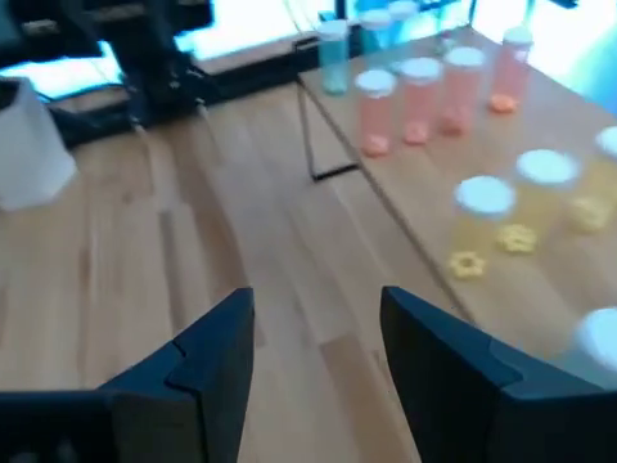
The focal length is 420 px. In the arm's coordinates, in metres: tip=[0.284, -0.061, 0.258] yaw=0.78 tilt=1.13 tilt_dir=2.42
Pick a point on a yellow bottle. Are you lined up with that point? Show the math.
Yellow bottle: pixel (483, 193)
Where the gripper would land if lowered vertically: below the image
Offset right in the image ~ 0.080 m
Offset up in the image ~ 0.094 m
Image right, in the arm's axes = (cos(yaw), sin(yaw)) = (cos(0.78), sin(0.78)) = (0.711, 0.703)
Image up, in the arm's axes = (-sin(yaw), cos(yaw)) = (-0.703, 0.711)
Move = offset right * image right + offset up * image up = 0.080 * (0.711, 0.703) + 0.094 * (-0.703, 0.711) = (-0.009, 0.123) m
Target = tip + move = (0.284, -0.061) + (-0.009, 0.123) = (0.275, 0.062) m
Distance to move = sqrt((-0.009)**2 + 0.123**2) = 0.123 m
Lined up (within 0.02 m)? 0.123 >= 0.02, so no
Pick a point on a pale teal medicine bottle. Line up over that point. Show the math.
Pale teal medicine bottle: pixel (332, 31)
Where the gripper would land if lowered vertically: below the image
Offset right in the image ~ 0.021 m
Offset up in the image ~ 0.307 m
Image right, in the arm's axes = (cos(yaw), sin(yaw)) = (cos(0.78), sin(0.78)) = (0.711, 0.703)
Image up, in the arm's axes = (-sin(yaw), cos(yaw)) = (-0.703, 0.711)
Move = offset right * image right + offset up * image up = 0.021 * (0.711, 0.703) + 0.307 * (-0.703, 0.711) = (-0.201, 0.233) m
Target = tip + move = (0.284, -0.061) + (-0.201, 0.233) = (0.083, 0.172) m
Distance to move = sqrt((-0.201)**2 + 0.233**2) = 0.308 m
Lined up before the move (within 0.02 m)? 0.308 >= 0.02, so no
